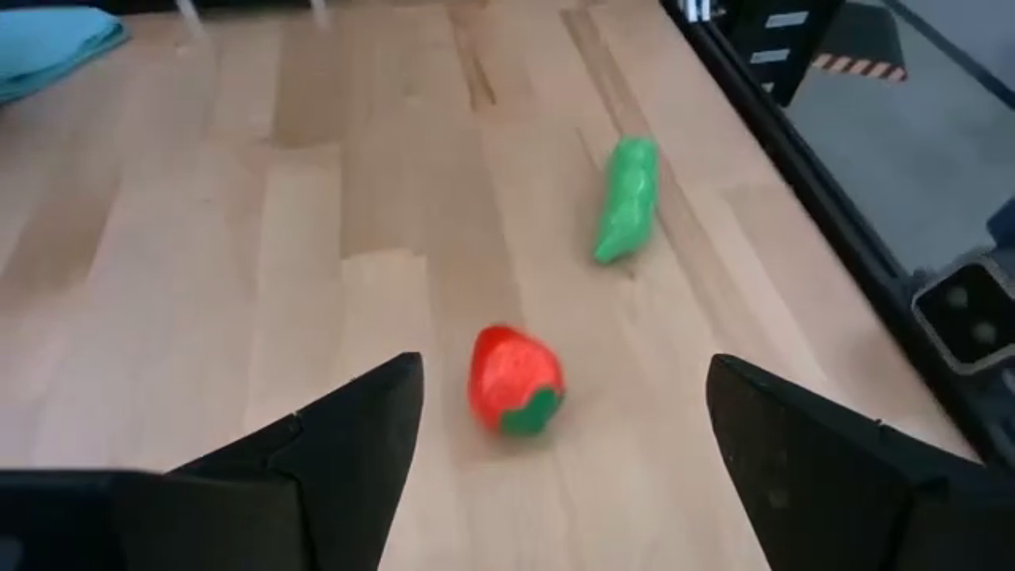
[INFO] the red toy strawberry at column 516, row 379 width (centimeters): 3.9
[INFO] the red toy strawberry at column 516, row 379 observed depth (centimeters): 20.9
